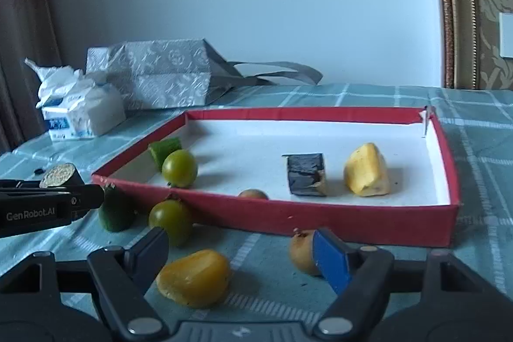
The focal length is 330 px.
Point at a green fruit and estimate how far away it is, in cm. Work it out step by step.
Pixel: (170, 213)
Edge pixels: (155, 205), (189, 235)
Span in pixels = √((189 − 155)² + (235 − 205)²) = 45 px
Physical span ≈ 3.4 cm
Distance from the camera = focal length × physical span ÷ span in pixels = 330 × 3.4 ÷ 45 = 24.9 cm
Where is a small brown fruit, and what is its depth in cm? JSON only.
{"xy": [301, 243], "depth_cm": 19.1}
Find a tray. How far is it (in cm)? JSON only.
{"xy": [238, 146], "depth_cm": 38.6}
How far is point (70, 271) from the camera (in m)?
0.082
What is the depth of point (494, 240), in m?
0.174
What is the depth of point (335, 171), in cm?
29.9
